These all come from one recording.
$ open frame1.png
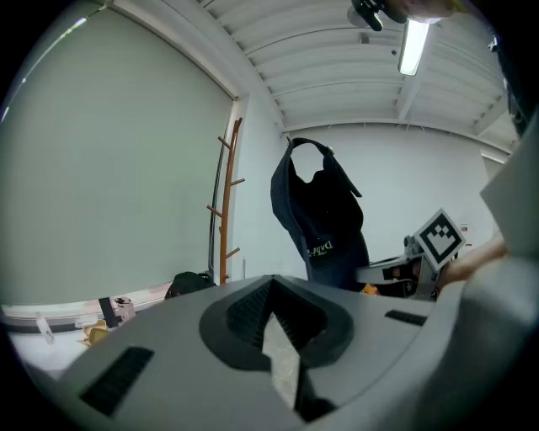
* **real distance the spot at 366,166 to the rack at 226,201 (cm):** 173.5
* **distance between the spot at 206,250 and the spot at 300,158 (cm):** 164.4
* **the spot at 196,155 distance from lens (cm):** 86.7
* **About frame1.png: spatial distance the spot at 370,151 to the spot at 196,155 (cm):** 200.5
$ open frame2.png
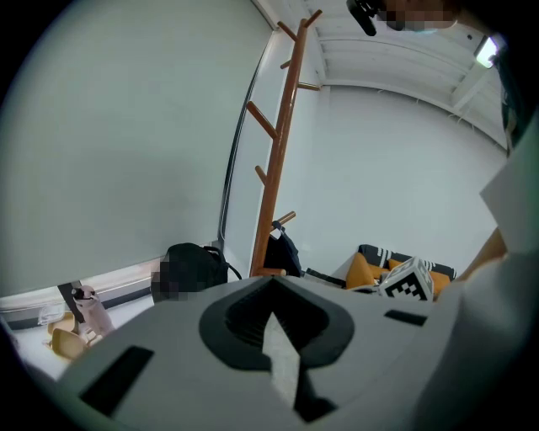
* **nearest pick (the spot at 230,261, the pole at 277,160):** pole at 277,160
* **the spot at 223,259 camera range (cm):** 56.2
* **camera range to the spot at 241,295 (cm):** 7.3
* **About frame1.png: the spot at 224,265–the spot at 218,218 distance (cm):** 57.7
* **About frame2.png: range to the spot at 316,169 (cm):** 133.8
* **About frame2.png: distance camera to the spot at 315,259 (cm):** 145.0
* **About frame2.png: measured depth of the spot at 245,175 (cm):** 70.7
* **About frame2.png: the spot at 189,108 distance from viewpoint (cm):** 40.2
